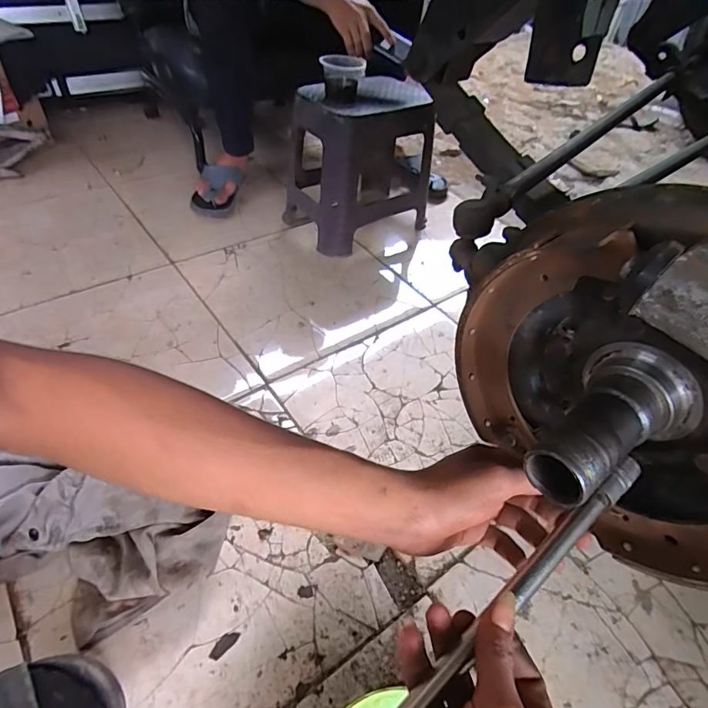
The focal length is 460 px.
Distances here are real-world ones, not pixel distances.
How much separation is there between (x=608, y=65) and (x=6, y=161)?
2295mm

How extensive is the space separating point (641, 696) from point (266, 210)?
1.146m

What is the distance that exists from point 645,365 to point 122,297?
0.920m

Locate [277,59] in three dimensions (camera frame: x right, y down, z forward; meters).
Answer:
(-0.189, -0.726, 1.144)

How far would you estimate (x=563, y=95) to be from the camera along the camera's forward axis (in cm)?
175.3

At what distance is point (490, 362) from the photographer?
39.1 centimetres

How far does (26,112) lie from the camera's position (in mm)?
1180

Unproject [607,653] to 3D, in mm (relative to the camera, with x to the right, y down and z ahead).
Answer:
(301, 356, 553)

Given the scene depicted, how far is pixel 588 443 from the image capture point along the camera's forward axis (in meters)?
0.274

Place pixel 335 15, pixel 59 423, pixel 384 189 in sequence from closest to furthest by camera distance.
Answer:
pixel 59 423 → pixel 335 15 → pixel 384 189

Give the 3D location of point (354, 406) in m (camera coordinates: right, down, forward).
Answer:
(0.001, 0.090, 0.800)

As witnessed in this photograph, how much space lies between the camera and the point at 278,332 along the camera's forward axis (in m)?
0.900

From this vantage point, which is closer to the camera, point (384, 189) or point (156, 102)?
point (384, 189)

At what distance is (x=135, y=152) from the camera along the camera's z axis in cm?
143.4

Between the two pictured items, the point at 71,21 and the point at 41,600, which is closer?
the point at 41,600

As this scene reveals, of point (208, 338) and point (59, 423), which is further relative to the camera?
point (208, 338)

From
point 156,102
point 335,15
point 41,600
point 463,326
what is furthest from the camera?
point 156,102

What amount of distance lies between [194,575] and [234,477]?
1.032ft

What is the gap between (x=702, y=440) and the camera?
0.304 m

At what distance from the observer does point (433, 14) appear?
0.507m

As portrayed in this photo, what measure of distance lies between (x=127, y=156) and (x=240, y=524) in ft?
4.163

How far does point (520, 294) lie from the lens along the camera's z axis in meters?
0.332

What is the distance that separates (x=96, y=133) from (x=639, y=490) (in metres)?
1.655
